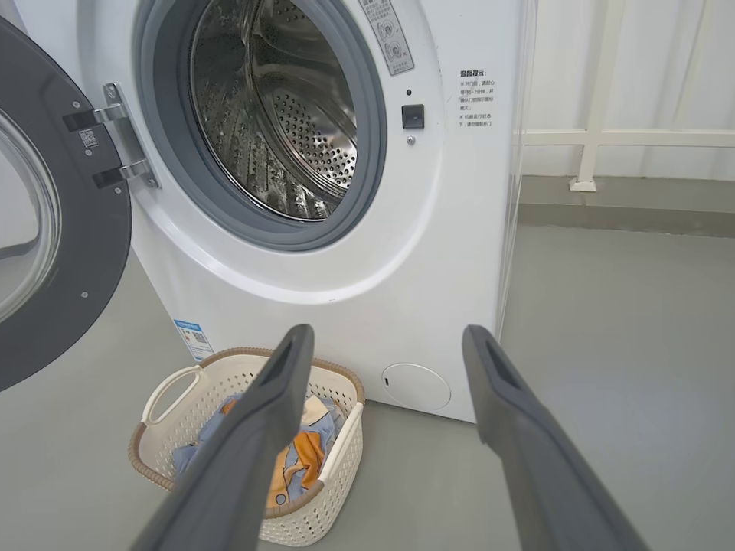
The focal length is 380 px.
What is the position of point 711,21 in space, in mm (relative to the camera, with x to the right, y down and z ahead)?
(772, -573, 784)

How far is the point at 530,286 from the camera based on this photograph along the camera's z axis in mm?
831

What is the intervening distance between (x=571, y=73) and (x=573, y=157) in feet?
0.733

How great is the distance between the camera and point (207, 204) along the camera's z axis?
51.3cm

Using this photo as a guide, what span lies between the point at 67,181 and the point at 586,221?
3.568 feet

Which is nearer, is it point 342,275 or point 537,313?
point 342,275

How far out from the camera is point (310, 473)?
453mm

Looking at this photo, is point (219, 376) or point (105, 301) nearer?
point (105, 301)

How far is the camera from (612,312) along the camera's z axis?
0.729m

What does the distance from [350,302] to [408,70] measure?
276mm

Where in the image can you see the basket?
(155, 452)

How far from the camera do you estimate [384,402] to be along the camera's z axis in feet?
1.945

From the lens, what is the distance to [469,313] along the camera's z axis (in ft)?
1.412

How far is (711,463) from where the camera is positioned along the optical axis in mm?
462

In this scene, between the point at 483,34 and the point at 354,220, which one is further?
the point at 354,220

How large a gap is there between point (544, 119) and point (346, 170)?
635 millimetres

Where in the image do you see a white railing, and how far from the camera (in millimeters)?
[651,138], 912 millimeters

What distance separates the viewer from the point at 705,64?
83.6 cm

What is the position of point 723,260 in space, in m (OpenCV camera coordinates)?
(0.813, -0.034, 0.822)
